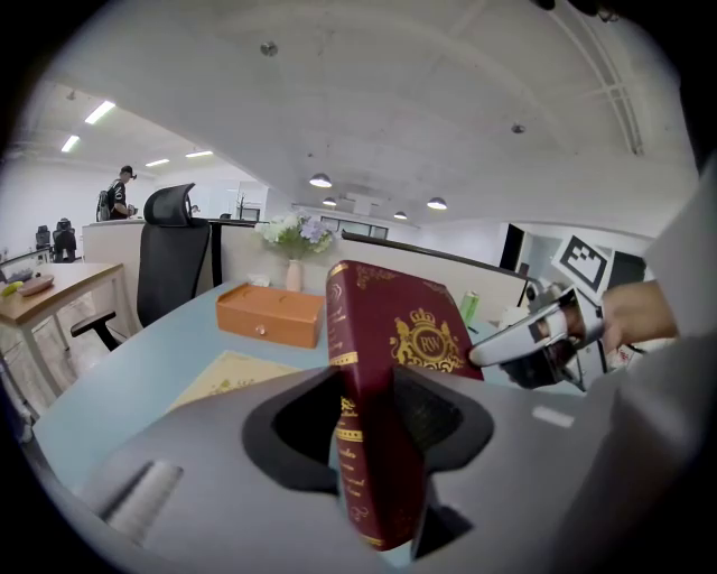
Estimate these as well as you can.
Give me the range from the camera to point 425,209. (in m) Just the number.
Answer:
6.19
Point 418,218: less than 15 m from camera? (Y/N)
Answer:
Y
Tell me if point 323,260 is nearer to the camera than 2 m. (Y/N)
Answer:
Y
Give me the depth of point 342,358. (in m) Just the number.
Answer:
0.11
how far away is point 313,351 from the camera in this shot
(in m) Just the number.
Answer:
0.34
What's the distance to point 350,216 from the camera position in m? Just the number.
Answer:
6.87
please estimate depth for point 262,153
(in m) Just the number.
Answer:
2.70
